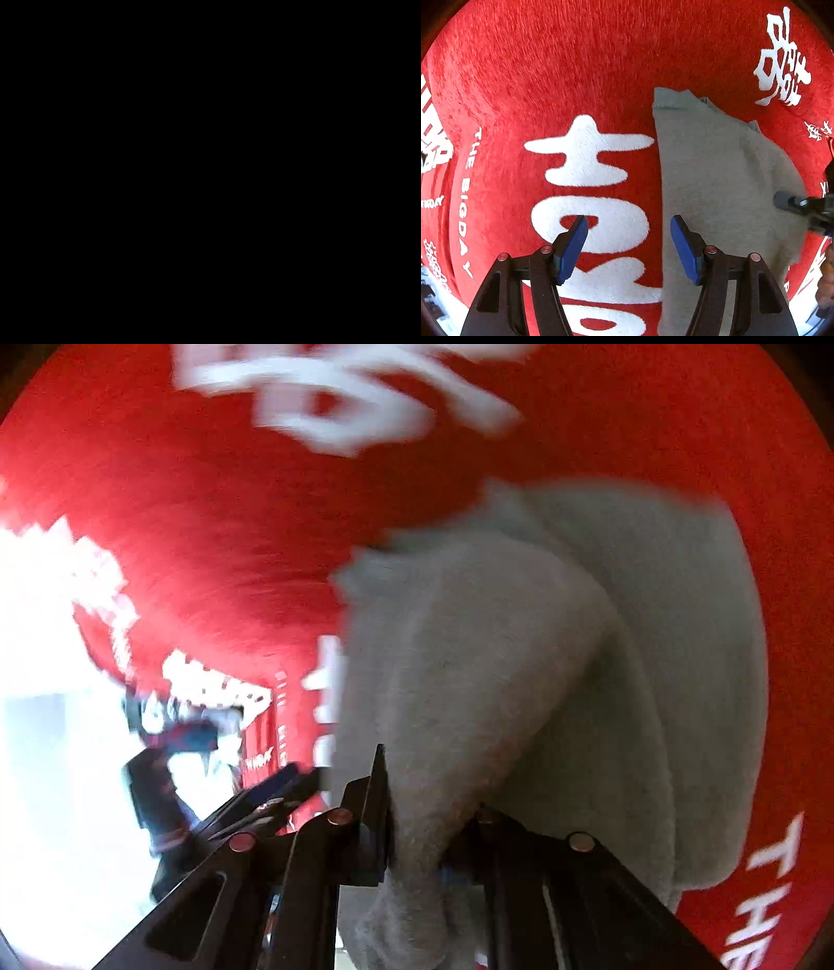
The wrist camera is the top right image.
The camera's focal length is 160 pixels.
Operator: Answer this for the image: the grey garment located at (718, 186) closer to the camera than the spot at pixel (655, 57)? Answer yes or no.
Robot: no
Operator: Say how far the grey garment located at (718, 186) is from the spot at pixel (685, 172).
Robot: 5 centimeters
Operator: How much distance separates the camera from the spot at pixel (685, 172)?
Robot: 18 centimeters
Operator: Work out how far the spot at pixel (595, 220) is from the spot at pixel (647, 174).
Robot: 8 centimeters
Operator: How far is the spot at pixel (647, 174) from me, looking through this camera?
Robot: 20 centimeters
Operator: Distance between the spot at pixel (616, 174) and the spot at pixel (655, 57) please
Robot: 15 centimeters
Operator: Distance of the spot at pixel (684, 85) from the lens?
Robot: 17 centimeters
